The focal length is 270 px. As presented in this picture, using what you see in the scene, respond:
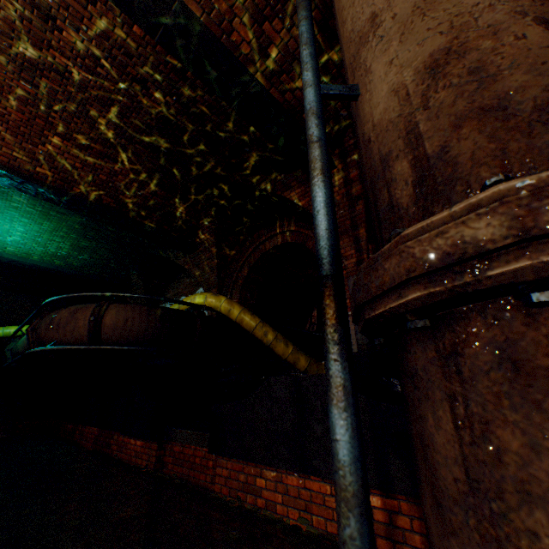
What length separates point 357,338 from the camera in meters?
5.21

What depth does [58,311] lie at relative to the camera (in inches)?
232

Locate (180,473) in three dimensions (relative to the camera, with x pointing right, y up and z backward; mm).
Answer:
(-1619, -3422, -4730)

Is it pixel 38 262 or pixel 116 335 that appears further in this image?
pixel 38 262

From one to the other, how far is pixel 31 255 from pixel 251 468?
1043cm

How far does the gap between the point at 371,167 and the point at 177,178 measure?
6.17 m

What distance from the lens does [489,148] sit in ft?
2.65

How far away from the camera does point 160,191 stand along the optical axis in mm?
6820

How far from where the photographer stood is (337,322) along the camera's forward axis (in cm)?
92

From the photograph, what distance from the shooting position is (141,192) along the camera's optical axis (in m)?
6.76

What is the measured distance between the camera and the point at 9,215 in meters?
7.79

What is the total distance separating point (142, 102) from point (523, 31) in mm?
5395

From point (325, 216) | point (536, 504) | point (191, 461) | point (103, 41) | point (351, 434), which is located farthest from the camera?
point (191, 461)

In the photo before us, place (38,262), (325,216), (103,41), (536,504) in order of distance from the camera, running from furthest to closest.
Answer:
(38,262)
(103,41)
(325,216)
(536,504)

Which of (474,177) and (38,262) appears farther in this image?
(38,262)

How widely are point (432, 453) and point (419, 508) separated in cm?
213

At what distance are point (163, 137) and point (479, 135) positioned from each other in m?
5.88

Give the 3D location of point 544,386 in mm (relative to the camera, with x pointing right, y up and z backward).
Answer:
(591, -245, -601)

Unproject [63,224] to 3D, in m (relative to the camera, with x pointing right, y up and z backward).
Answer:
(-6.30, 1.50, -8.18)

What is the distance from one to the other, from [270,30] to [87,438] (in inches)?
395

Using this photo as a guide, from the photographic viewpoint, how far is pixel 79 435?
803cm

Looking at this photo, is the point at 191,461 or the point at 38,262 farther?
the point at 38,262

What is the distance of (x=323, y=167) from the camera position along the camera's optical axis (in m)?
1.19
